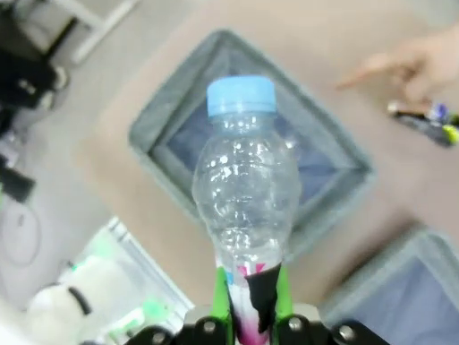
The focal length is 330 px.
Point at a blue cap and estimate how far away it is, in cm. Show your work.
Location: (242, 93)
Edges: (206, 97), (274, 93)
Span in the image = √((274 - 206)² + (97 - 93)²) = 68 px
True span ≈ 3.0 cm
Distance = focal length × true span / span in the image = 330 × 3.0 / 68 = 14.6 cm
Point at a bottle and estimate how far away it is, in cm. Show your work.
Location: (246, 189)
Edges: (205, 222), (299, 195)
Span in the image = √((299 - 205)² + (222 - 195)²) = 98 px
True span ≈ 4.1 cm
Distance = focal length × true span / span in the image = 330 × 4.1 / 98 = 13.8 cm
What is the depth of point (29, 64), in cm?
124.6
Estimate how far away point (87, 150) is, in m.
0.55
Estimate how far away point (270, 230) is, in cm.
12.6
